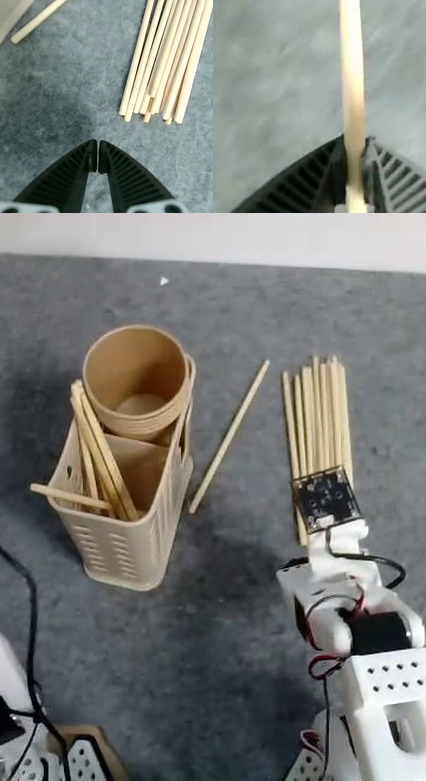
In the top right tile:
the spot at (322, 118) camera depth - 20.2 cm.
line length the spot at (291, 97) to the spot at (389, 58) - 5.0 cm.
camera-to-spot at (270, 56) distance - 19.8 cm.
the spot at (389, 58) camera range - 18.7 cm.
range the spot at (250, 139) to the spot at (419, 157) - 8.3 cm.
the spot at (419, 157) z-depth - 20.0 cm.
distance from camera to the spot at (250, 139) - 21.3 cm.
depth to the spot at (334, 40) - 18.9 cm.
